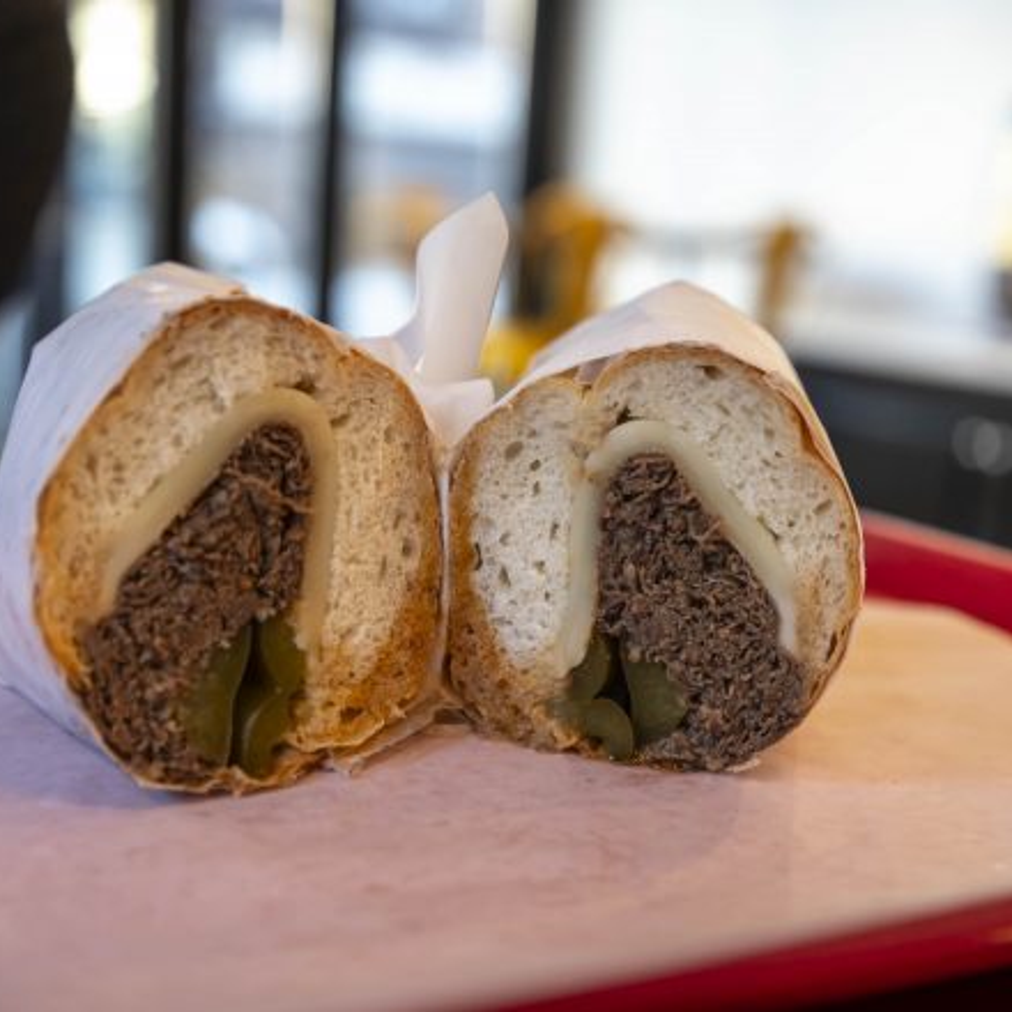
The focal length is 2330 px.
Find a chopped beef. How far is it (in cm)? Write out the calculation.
Pixel: (196, 596)
Opposite edges: (109, 744), (297, 435)
Size in pixels = √((297 − 109)² + (744 − 435)²) = 362 px
Real size ≈ 6.4 cm
Depth = focal length × real size / size in pixels = 2330 × 6.4 / 362 = 41.2 cm
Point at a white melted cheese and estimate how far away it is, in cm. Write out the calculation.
Pixel: (208, 470)
Opposite edges: (102, 569), (336, 456)
Size in pixels = √((336 − 102)² + (569 − 456)²) = 260 px
Real size ≈ 4.7 cm
Depth = focal length × real size / size in pixels = 2330 × 4.7 / 260 = 42.1 cm
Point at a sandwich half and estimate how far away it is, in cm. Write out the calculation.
Pixel: (212, 537)
Opposite edges: (148, 274), (272, 785)
Size in pixels = √((272 − 148)² + (785 − 274)²) = 526 px
Real size ≈ 9.4 cm
Depth = focal length × real size / size in pixels = 2330 × 9.4 / 526 = 41.6 cm
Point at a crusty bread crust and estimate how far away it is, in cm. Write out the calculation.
Pixel: (392, 509)
Opposite edges: (152, 339), (396, 716)
Size in pixels = √((396 − 152)² + (716 − 339)²) = 449 px
Real size ≈ 8.4 cm
Depth = focal length × real size / size in pixels = 2330 × 8.4 / 449 = 43.6 cm
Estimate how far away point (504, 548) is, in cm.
45.0
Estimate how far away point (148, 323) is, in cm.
40.5
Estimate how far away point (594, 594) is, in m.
0.447
